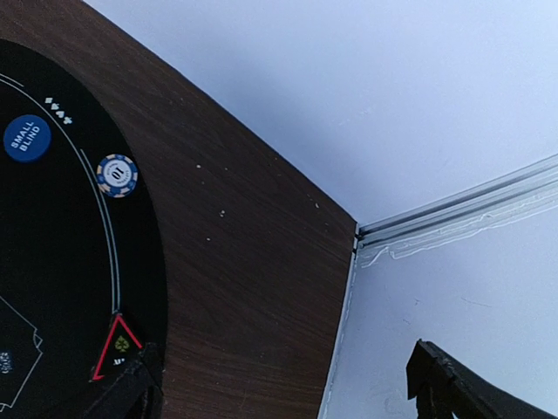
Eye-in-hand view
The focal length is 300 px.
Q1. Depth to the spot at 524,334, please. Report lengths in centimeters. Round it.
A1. Roughly 24 cm.

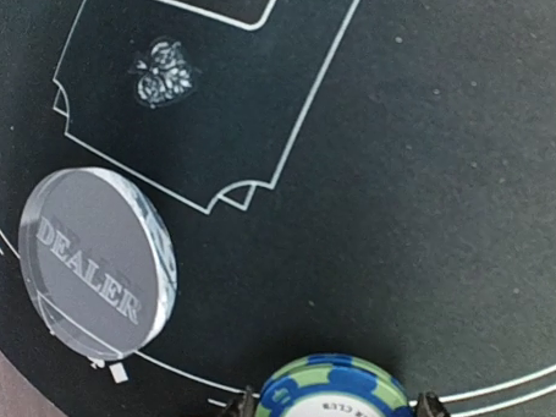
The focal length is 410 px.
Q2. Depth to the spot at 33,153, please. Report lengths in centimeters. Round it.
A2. Roughly 13 cm.

